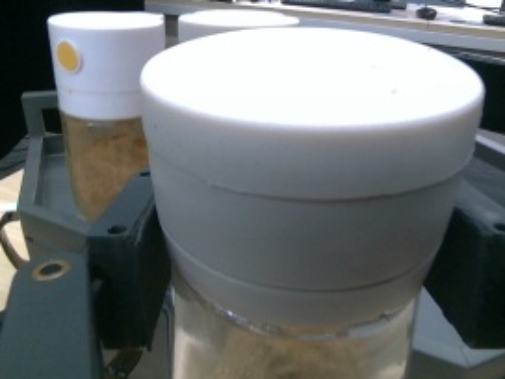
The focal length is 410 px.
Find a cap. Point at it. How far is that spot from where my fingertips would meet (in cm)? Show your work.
Where the fingertips would meet: pixel (285, 189), depth: about 11.2 cm
Cap: pixel (316, 129), depth: about 5.1 cm
Forward = object depth - fingertip depth = 5.1 - 11.2 = -6.1 cm
Right of the fingertips: about -0.1 cm
Down from the fingertips: about -1.1 cm
Distance = sqrt(forward^2 + right^2 + down^2) = sqrt((-6.1)^2 + (-0.1)^2 + (-1.1)^2) = 6.2 cm
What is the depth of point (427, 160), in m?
0.056
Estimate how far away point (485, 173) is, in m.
1.149
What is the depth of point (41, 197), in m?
0.279
